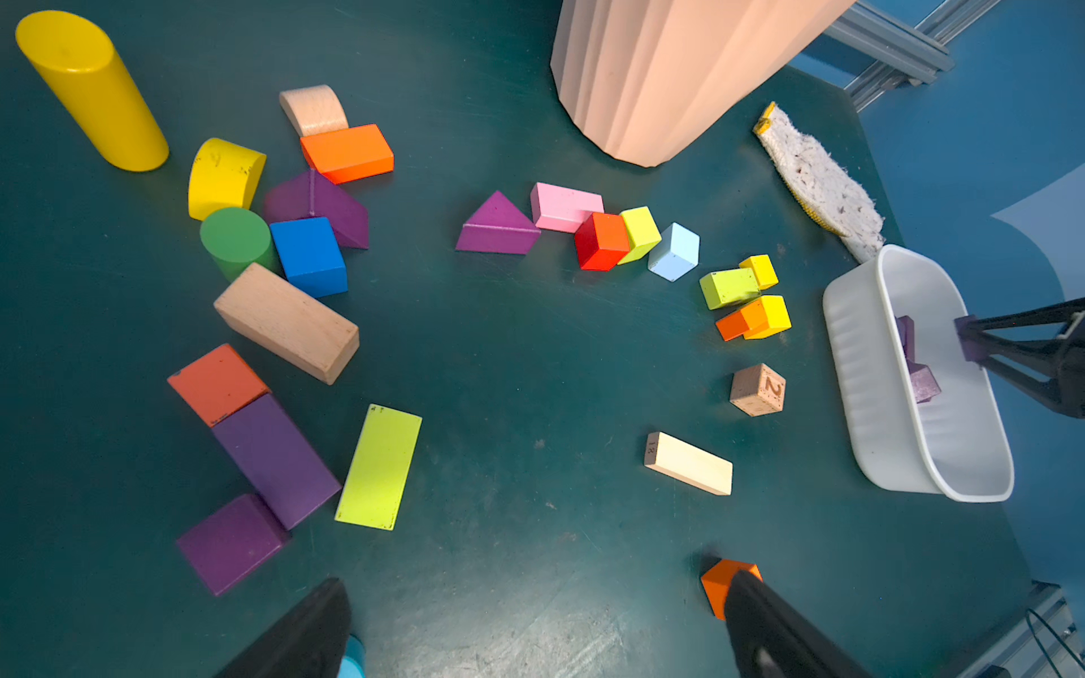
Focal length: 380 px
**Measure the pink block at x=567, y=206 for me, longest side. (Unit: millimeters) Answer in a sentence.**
Tip to tip, the pink block at x=567, y=206 measures about 49 mm.

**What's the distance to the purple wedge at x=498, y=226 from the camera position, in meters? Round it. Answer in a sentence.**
The purple wedge at x=498, y=226 has a depth from the camera of 0.26 m.

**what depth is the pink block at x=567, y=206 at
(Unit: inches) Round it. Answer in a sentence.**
The pink block at x=567, y=206 lies at roughly 12 in from the camera.

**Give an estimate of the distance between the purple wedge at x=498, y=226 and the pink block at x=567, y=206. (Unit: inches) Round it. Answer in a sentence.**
The vector from the purple wedge at x=498, y=226 to the pink block at x=567, y=206 has a length of 3 in.

